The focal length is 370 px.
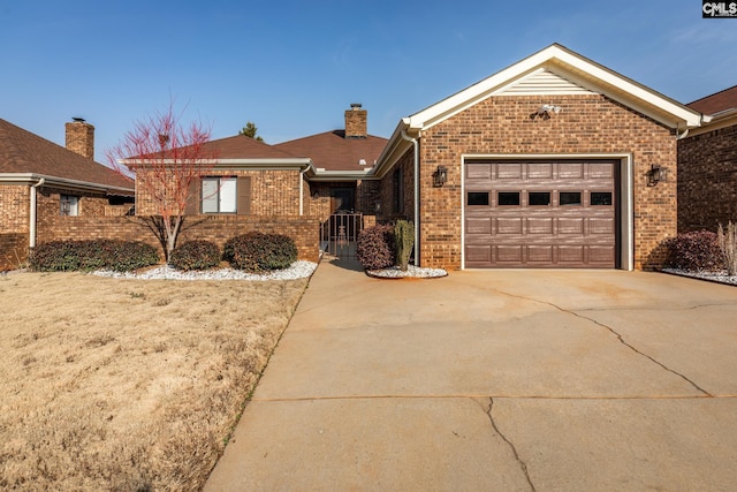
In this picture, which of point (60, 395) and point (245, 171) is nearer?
point (60, 395)

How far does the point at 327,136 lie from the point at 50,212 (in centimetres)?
1307

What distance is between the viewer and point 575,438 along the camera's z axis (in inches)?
87.4

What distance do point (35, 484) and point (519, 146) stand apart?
9086 mm

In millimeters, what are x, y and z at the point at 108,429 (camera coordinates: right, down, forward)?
(-1580, 1114, 2256)

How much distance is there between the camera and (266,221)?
9.81 meters

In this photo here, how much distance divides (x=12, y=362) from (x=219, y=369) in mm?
1916

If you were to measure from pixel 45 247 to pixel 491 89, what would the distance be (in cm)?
1107

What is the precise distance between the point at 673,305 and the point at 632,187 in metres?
4.20

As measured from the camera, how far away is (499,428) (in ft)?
7.66

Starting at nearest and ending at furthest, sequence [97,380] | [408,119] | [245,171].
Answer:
[97,380] → [408,119] → [245,171]

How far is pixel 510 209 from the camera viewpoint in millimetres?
8719

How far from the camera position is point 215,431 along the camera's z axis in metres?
2.26

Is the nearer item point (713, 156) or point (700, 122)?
point (700, 122)

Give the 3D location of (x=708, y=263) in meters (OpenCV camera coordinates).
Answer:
(7.18, 0.36, 7.82)

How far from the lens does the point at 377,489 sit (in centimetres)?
183

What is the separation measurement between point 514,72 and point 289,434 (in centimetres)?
869

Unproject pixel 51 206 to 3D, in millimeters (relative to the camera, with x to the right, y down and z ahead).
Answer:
(-10204, -1259, 11922)

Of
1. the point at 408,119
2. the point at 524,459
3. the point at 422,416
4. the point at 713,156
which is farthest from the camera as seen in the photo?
the point at 713,156

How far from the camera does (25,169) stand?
11.4 m

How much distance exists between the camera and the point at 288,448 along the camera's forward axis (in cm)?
216

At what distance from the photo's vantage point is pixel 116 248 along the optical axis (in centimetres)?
895

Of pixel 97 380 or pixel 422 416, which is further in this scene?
pixel 97 380
